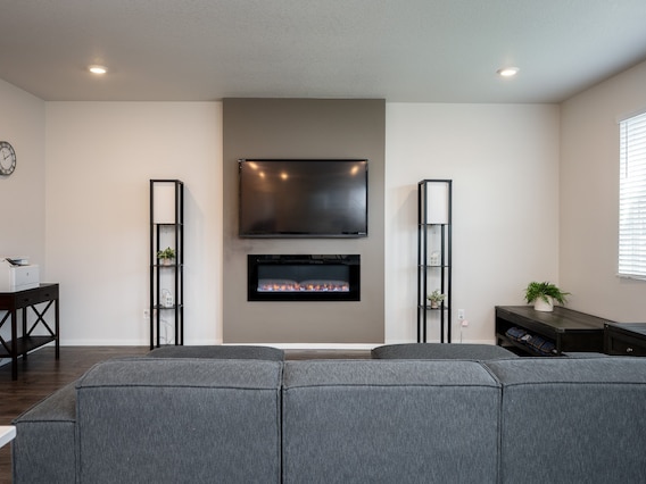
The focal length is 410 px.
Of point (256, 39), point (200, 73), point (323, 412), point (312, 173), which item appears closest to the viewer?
point (323, 412)

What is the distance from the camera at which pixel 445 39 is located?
10.1ft

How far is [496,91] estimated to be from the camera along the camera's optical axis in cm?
422

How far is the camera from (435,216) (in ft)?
14.2

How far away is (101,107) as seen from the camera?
14.5ft

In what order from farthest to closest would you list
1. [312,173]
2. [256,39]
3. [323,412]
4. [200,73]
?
[312,173] > [200,73] > [256,39] > [323,412]

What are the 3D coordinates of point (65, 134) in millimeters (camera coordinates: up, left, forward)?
(1189, 2849, 4414)

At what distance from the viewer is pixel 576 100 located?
172 inches

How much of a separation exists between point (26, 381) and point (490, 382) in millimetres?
3819

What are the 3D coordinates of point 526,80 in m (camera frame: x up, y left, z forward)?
(1.53, -1.91, 3.92)

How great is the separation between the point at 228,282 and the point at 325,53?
2.47 metres

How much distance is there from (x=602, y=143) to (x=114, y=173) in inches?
196

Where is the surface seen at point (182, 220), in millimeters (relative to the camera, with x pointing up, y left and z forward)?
(230, 1536, 4407)

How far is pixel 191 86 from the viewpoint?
3998mm

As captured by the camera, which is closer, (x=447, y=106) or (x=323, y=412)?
(x=323, y=412)

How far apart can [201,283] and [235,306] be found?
18.7 inches

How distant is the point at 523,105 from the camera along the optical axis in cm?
464

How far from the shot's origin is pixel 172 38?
2990mm

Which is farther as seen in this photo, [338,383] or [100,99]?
[100,99]

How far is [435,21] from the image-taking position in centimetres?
281

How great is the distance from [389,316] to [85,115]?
13.3 feet

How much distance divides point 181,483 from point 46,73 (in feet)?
12.9

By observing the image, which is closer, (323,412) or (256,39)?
(323,412)
